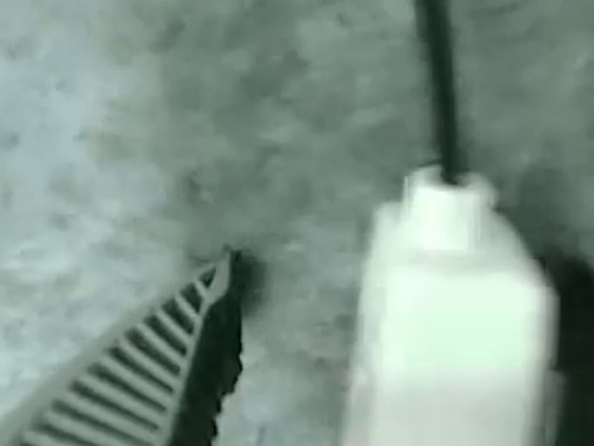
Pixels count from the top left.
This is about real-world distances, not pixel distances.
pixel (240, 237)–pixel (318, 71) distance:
3 cm.
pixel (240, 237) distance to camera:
13 cm.
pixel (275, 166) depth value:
13 cm.
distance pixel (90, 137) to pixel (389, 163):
5 cm.
